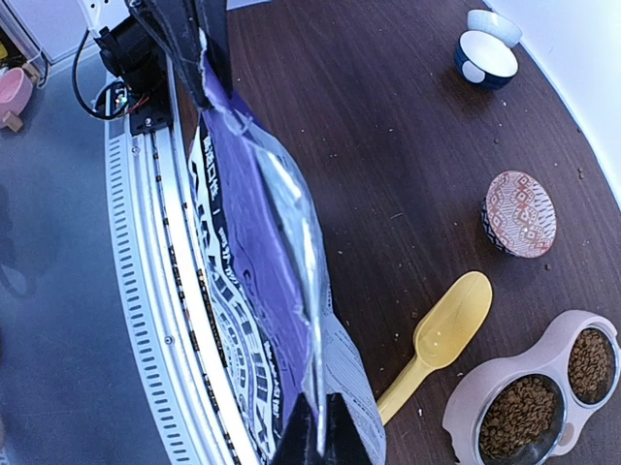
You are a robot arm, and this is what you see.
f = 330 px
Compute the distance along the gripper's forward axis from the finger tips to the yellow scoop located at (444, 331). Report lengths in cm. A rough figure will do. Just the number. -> 20
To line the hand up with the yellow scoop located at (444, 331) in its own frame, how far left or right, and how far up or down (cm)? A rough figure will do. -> 14 right, then 15 down
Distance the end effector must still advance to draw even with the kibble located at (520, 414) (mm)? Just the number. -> 114
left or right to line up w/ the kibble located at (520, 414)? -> right
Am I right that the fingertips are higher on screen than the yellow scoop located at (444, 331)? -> no
